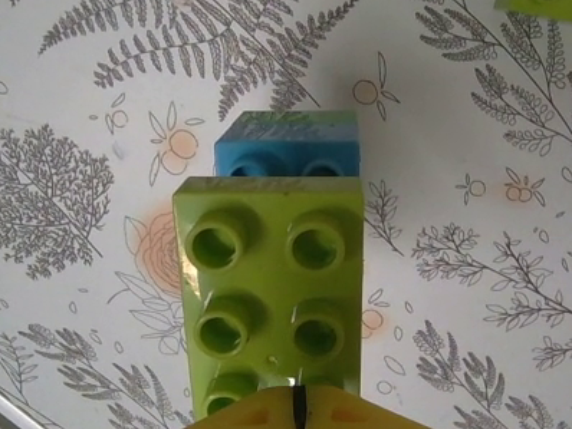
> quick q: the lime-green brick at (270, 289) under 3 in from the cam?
No.
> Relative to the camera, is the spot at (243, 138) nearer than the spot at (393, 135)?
Yes.
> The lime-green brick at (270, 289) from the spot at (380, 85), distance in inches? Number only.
4
